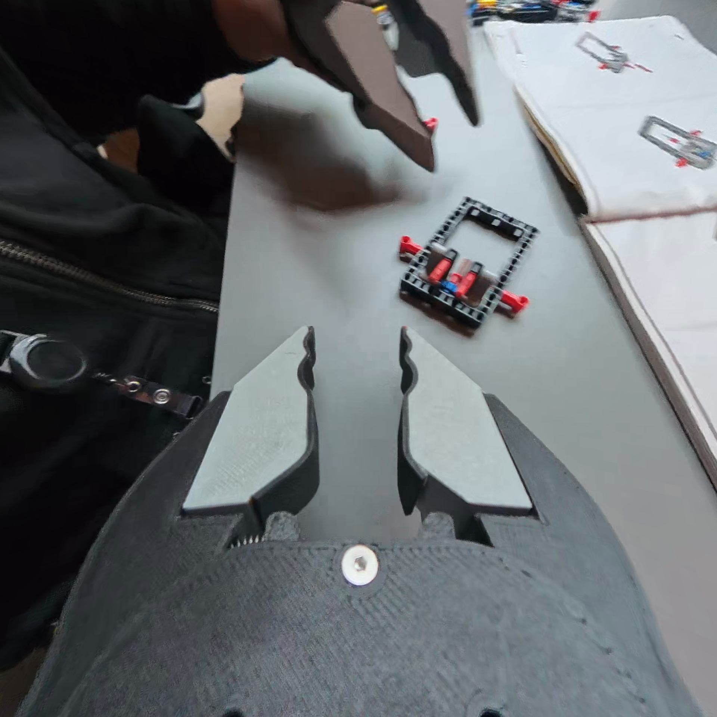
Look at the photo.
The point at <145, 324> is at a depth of 19.0 centimeters.
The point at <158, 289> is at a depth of 20.2 centimeters.
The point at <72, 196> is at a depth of 17.8 centimeters.
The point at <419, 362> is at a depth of 10.8 centimeters.
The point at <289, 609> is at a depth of 4.5 centimeters.
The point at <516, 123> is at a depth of 24.9 centimeters.
